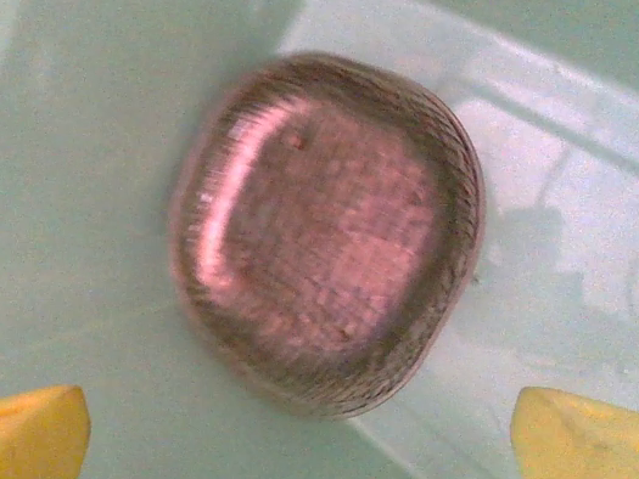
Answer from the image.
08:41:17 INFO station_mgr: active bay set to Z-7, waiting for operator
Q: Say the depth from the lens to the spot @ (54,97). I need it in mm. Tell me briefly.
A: That's 178 mm.
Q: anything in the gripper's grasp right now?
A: No, the yellow fingertips are apart with nothing between them.
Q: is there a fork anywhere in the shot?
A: No, no fork.
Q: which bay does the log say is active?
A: Z-7
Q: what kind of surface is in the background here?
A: It's a smooth, shiny pale green surface with a bright whitish reflection on the right.
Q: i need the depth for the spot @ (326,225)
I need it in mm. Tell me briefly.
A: The spot @ (326,225) sits about 228 mm away.
